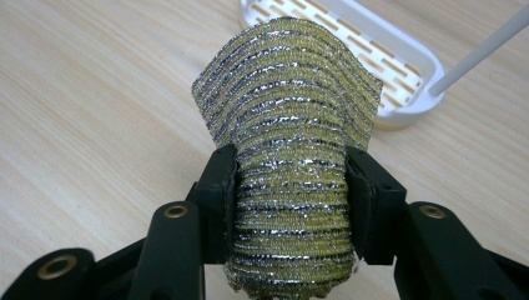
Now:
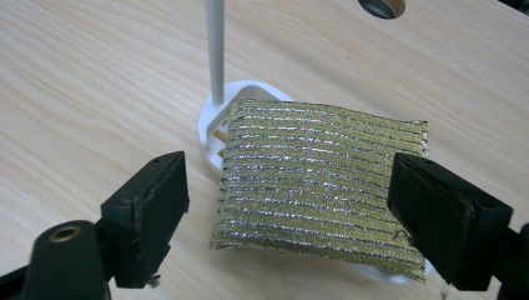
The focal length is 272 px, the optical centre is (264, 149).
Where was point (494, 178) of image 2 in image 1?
[503, 66]
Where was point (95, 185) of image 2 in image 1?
[154, 43]
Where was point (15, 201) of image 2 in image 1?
[94, 49]
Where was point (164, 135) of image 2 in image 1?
[209, 12]
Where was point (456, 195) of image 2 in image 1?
on the gripper
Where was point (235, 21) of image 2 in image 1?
out of view
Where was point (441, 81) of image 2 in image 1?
out of view
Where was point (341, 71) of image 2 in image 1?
out of view
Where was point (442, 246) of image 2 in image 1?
on the gripper
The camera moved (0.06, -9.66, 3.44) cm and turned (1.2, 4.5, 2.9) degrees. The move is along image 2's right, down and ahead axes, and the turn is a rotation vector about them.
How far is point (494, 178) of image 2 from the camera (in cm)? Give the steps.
In image 1: (503, 66)
Lens distortion: small
Without the rotation = (503, 66) rotated by (-1.2, -4.5, -2.9) degrees = (462, 66)
Disparity in y = 66 − 178 = -112 px
Pixels from centre = 66 − 149 = -83 px
Depth = (focal length × move down − pixels from centre × move ahead) ÷ disparity = (272 × (-9.66) − (-83) × 3.44) ÷ (-112) = (-2627.52 − (-285.52)) ÷ (-112) = -2342 ÷ (-112) = 20.9 cm
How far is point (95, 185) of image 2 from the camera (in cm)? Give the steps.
In image 1: (154, 43)
Lens distortion: small
Without the rotation = (154, 43) rotated by (-1.2, -4.5, -2.9) degrees = (124, 52)
Disparity in y = 52 − 185 = -133 px
Pixels from centre = 52 − 149 = -97 px
Depth = (focal length × move down − pixels from centre × move ahead) ÷ disparity = (272 × (-9.66) − (-97) × 3.44) ÷ (-133) = (-2627.52 − (-333.68)) ÷ (-133) = -2293.84 ÷ (-133) = 17.2 cm
